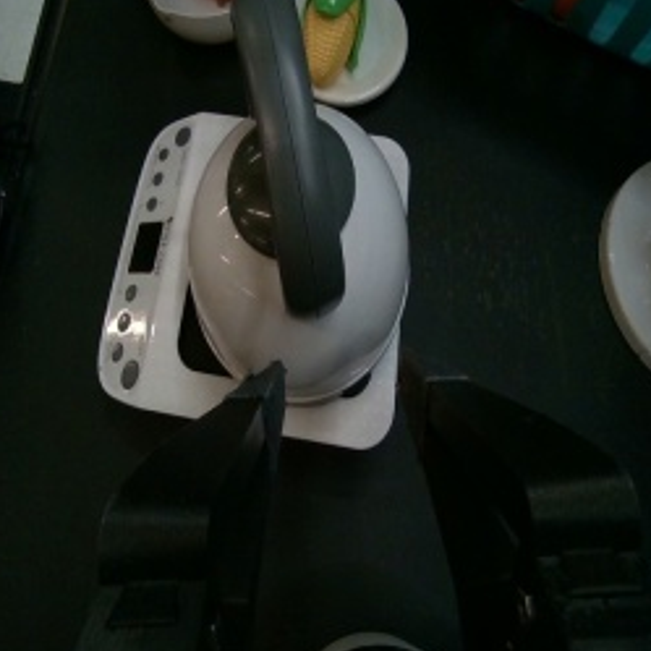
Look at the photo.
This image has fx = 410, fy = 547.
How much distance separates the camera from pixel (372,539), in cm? 23.1cm
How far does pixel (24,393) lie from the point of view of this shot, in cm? 25.7cm
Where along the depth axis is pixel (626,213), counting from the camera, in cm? 28.9cm
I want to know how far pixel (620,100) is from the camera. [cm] 33.0cm
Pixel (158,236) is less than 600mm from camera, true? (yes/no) Yes
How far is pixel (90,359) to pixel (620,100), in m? 0.424m
